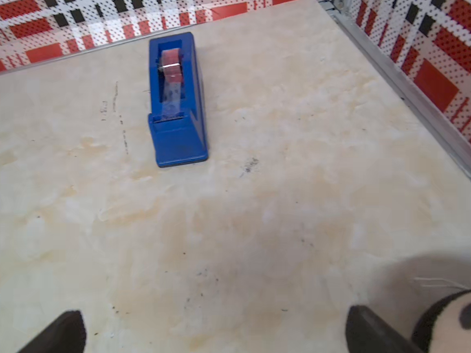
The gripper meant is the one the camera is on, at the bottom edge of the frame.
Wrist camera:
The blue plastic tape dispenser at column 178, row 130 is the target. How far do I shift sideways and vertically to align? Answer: Left by 38 mm / up by 0 mm.
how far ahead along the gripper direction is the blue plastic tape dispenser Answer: 213 mm.
